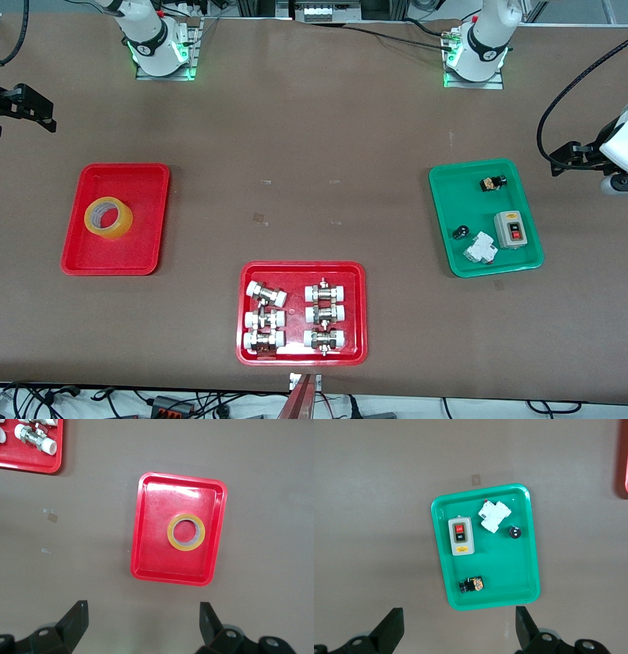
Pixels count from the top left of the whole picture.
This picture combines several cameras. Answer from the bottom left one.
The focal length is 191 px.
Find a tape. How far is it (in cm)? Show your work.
Position in the image: (170, 533)
Edge pixels: (167, 532), (204, 532)
Span in pixels = 204 − 167 = 37 px
Real span ≈ 11.1 cm
Depth = focal length × real span ÷ span in pixels = 191 × 11.1 ÷ 37 = 57.3 cm
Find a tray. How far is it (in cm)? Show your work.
Position in the image: (157, 517)
Edge pixels: (172, 583), (184, 476)
Span in pixels = √((184 − 172)² + (583 − 476)²) = 108 px
Real span ≈ 33.0 cm
Depth = focal length × real span ÷ span in pixels = 191 × 33.0 ÷ 108 = 58.4 cm
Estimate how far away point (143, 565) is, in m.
0.627
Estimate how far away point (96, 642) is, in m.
0.672
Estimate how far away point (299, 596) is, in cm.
64.2
